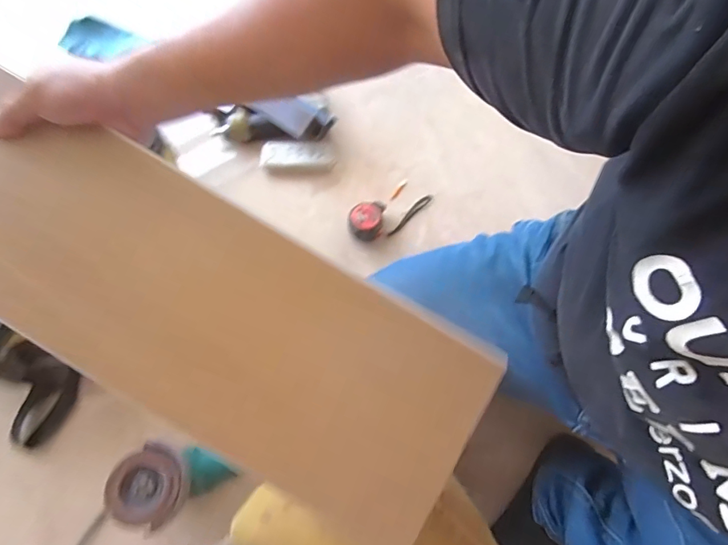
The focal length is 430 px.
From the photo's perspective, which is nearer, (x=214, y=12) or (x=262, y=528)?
(x=262, y=528)

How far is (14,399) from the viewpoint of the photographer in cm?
71.8

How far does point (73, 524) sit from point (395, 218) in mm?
696

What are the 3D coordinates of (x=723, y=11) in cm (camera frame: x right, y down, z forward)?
(10.9, -7.9, 13.1)

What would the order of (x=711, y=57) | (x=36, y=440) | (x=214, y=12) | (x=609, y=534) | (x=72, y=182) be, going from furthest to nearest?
(x=214, y=12), (x=36, y=440), (x=609, y=534), (x=72, y=182), (x=711, y=57)

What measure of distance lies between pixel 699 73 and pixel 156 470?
667mm

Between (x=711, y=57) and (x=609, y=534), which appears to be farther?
(x=609, y=534)

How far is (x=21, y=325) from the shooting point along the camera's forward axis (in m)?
0.348

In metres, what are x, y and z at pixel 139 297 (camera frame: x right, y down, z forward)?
(-0.188, 0.021, 0.360)

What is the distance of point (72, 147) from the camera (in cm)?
37.0

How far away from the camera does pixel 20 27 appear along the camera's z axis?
1461 mm

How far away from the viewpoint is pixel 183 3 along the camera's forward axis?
136.5 centimetres

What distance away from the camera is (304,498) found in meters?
0.330

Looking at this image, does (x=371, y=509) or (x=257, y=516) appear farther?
(x=257, y=516)

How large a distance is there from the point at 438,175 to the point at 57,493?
0.827 m

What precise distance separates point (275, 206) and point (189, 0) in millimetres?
983

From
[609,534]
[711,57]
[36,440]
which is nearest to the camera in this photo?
[711,57]

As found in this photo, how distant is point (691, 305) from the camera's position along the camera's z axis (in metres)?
0.186

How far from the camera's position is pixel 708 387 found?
8.23 inches

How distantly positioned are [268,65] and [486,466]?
0.594 m

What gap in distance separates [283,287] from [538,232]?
351 millimetres

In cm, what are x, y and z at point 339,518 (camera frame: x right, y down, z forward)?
(-1.9, 18.9, 33.0)

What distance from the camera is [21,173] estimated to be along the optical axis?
0.371 m
